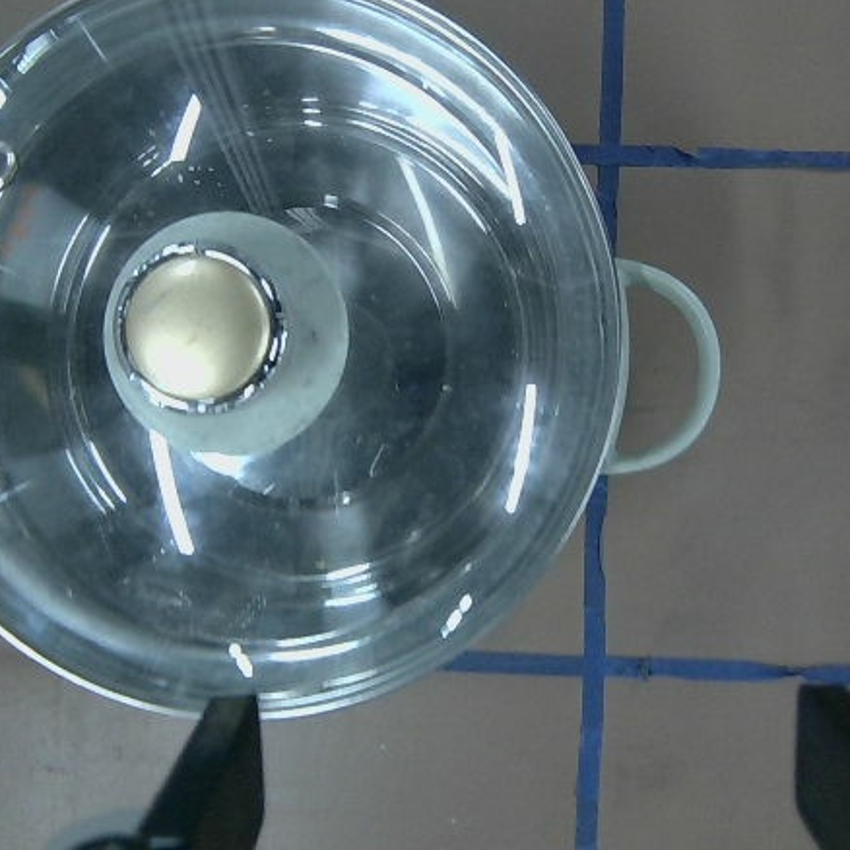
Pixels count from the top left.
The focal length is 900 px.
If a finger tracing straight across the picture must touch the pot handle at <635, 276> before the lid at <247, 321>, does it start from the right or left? right
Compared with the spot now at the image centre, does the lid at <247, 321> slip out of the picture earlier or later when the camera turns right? earlier
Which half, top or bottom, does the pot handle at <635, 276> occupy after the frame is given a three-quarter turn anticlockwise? bottom
